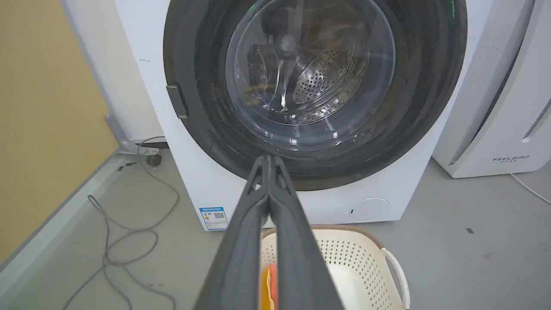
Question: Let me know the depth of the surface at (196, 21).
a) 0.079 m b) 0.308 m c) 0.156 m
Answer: b

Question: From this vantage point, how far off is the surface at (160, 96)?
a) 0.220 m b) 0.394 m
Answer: b

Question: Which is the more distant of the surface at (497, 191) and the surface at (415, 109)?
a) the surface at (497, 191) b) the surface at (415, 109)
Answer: a

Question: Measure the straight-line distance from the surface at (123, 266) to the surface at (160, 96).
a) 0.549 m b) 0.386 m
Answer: a

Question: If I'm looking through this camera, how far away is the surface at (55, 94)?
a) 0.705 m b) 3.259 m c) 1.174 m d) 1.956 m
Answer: a

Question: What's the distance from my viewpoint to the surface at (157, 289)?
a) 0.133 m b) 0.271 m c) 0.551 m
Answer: c

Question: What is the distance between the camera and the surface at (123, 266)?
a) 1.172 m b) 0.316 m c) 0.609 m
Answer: c

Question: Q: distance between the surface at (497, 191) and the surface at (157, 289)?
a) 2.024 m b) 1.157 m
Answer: b

